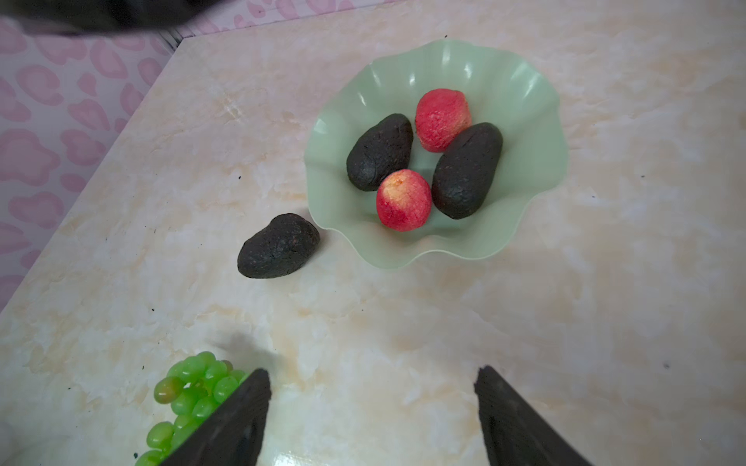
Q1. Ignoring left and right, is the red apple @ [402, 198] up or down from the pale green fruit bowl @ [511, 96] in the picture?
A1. down

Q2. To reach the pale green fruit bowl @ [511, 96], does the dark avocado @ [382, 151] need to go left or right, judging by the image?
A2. right

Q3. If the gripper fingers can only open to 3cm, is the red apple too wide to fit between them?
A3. yes

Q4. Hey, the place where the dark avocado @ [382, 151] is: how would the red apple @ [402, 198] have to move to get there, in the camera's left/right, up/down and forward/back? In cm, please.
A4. left: 1.7cm, up: 4.6cm, forward: 2.5cm

